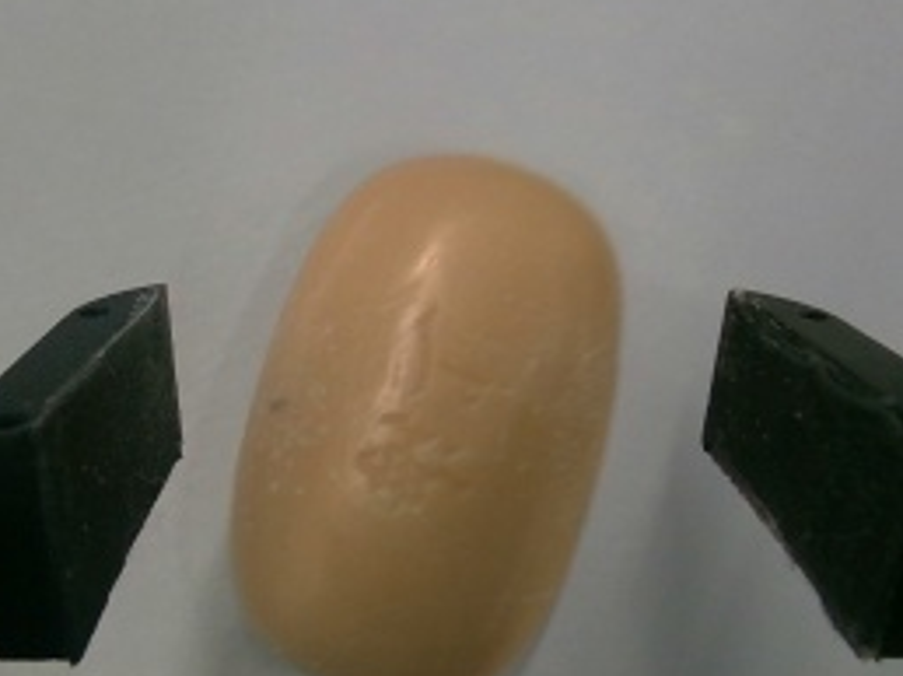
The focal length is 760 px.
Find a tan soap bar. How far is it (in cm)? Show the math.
Pixel: (435, 394)
Endpoints: (264, 376), (592, 477)
Span in the image = √((592 - 264)² + (477 - 376)²) = 343 px
Real span ≈ 5.5 cm
Depth = focal length · real span / span in the image = 760 · 5.5 / 343 = 12.2 cm
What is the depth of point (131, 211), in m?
0.15
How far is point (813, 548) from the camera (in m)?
0.09
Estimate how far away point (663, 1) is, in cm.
15.4
